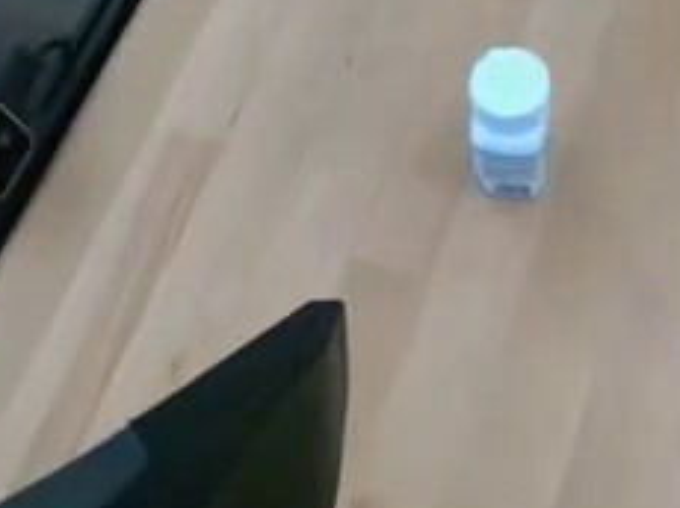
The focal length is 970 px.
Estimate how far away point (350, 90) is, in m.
0.57
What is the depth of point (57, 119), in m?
0.57
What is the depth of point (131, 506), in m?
0.06
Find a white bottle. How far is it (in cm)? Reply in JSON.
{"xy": [510, 87], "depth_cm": 46.2}
